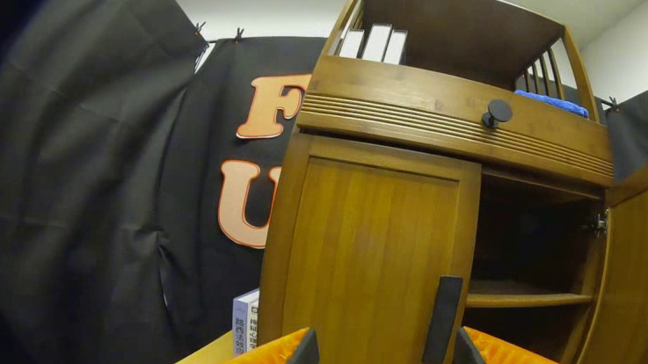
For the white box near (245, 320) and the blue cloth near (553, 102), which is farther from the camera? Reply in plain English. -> That would be the white box.
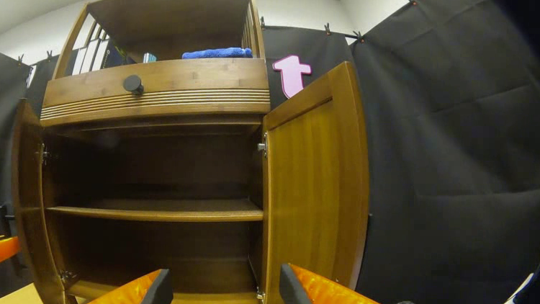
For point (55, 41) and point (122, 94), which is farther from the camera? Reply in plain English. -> That would be point (55, 41).
